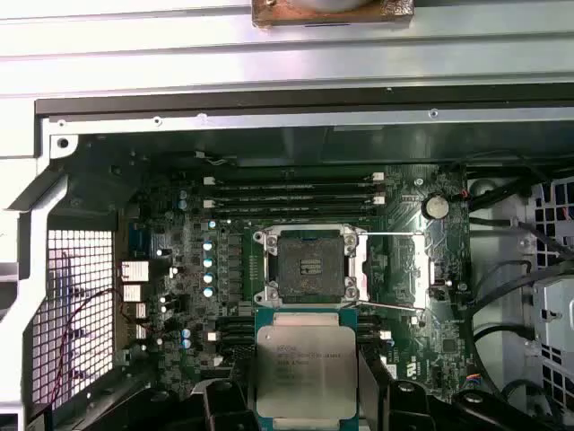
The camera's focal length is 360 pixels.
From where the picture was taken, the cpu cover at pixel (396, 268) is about 319 mm away.
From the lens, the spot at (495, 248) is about 331 mm away.
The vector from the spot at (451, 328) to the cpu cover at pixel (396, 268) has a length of 72 mm.
